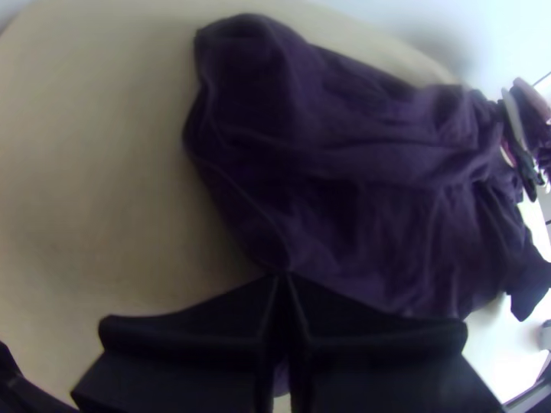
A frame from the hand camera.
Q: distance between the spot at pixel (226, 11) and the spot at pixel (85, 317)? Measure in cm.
Approximately 33.2 cm
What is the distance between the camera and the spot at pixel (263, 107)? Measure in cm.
Approximately 18.1 cm
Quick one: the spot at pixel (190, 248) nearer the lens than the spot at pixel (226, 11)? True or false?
True
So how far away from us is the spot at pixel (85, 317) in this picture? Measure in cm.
Approximately 11.0 cm
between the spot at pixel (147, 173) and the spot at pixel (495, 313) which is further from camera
The spot at pixel (495, 313)
